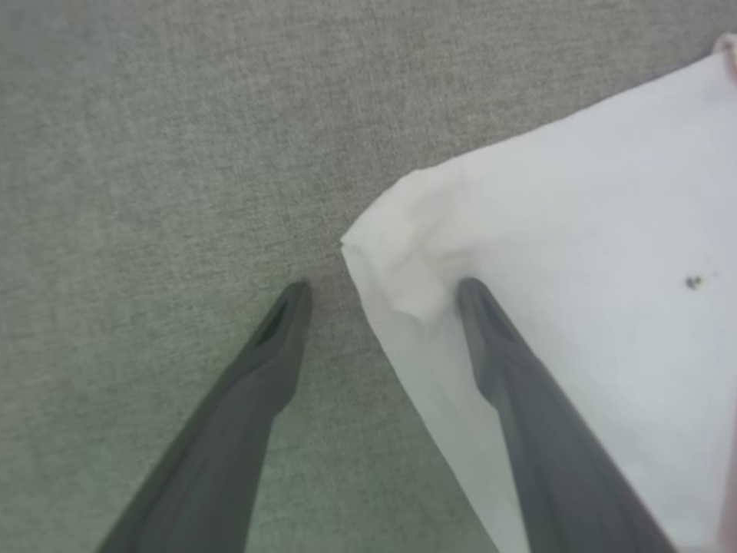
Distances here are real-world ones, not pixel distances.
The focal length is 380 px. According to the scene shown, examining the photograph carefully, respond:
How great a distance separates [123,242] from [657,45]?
0.184 metres

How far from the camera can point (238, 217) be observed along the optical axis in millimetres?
120

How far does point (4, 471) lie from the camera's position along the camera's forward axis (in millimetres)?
128

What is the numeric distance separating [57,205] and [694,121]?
20.8 cm

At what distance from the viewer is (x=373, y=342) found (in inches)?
4.62

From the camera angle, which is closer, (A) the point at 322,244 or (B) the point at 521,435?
(B) the point at 521,435

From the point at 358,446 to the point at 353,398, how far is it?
1.5cm

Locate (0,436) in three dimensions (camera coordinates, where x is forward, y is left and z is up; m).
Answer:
(0.128, 0.120, -0.052)

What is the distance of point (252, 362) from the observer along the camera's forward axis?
3.15 inches

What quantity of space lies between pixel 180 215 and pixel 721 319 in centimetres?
18.0

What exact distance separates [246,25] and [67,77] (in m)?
0.061

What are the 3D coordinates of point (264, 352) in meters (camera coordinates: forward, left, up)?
(0.082, 0.022, -0.016)

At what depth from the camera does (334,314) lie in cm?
11.8

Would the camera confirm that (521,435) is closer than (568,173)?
Yes

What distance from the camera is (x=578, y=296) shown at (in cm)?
11.9

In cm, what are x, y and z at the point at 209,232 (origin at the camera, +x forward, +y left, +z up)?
(12.1, 4.9, 1.4)

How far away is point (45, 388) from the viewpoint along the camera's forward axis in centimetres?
12.6

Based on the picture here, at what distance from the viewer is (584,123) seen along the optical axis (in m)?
0.113

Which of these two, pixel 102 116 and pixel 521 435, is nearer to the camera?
pixel 521 435

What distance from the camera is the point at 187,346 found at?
4.78 inches

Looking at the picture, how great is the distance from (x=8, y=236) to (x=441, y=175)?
0.140 m
